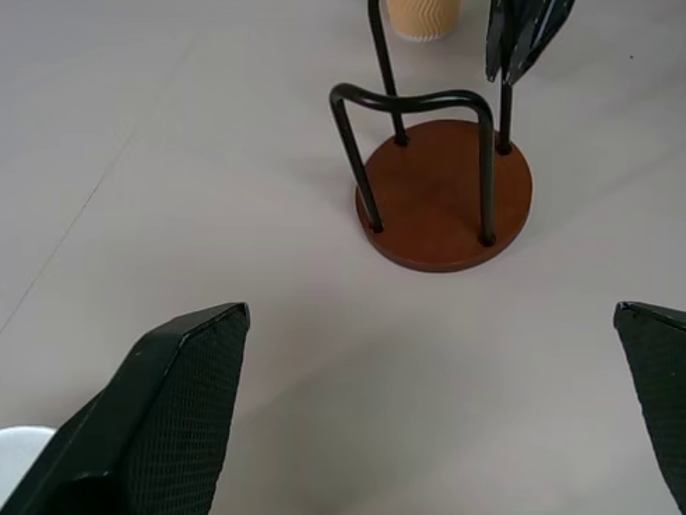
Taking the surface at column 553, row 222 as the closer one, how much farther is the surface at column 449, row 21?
2.8 inches, approximately.

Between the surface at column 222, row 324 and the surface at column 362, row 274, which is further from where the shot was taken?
The surface at column 362, row 274 lies farther out.

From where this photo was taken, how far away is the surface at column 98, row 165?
I'd estimate 15.6 inches.

